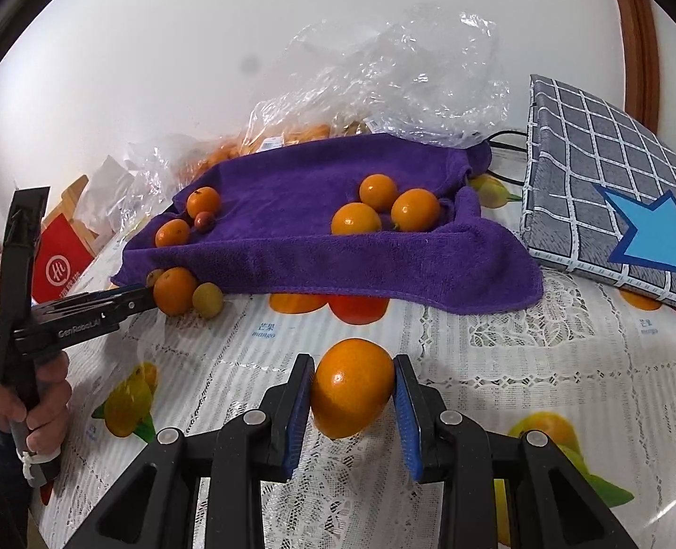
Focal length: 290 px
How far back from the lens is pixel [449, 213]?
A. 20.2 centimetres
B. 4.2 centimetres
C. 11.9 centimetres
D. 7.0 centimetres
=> A. 20.2 centimetres
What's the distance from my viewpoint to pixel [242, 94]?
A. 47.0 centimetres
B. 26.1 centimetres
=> A. 47.0 centimetres
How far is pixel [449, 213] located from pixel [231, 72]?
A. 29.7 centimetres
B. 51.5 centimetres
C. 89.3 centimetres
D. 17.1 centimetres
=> B. 51.5 centimetres
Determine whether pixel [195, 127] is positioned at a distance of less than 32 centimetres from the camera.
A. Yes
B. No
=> B. No
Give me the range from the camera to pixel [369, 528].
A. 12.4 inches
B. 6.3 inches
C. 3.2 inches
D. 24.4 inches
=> C. 3.2 inches
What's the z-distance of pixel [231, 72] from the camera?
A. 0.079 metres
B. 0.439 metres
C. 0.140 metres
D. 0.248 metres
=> B. 0.439 metres
